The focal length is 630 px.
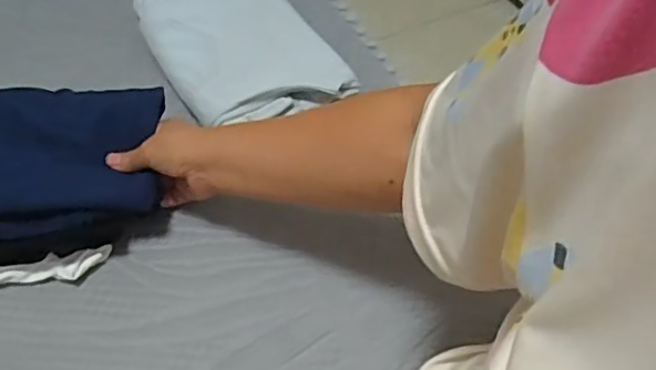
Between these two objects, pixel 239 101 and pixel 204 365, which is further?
pixel 239 101

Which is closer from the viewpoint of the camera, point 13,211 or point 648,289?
point 648,289

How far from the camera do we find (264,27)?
0.70m

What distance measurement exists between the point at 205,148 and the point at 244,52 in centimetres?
19.7

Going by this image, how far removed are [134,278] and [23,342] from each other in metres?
0.11

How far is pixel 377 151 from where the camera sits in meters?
0.43

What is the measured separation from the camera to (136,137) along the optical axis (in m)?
0.59

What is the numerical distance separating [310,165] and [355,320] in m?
0.17

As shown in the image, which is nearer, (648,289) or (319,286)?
(648,289)

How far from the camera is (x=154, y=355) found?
523 millimetres

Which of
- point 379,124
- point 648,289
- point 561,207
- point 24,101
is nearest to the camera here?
point 648,289

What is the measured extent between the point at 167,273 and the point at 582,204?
423mm

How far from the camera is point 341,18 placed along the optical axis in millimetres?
842

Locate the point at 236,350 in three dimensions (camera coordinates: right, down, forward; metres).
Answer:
(-0.079, 0.141, 0.536)

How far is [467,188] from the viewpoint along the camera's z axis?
30.3 centimetres

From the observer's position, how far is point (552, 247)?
0.25 meters

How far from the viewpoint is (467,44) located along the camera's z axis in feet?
4.71

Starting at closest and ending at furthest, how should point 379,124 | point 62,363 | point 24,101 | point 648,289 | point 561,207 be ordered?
1. point 648,289
2. point 561,207
3. point 379,124
4. point 62,363
5. point 24,101

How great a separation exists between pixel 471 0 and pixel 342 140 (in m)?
1.39

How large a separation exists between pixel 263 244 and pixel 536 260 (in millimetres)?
370

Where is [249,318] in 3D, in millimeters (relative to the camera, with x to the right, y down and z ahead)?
(-69, 117, 550)

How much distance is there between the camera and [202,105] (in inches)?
26.24

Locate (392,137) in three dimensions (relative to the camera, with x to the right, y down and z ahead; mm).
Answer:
(42, -32, 426)
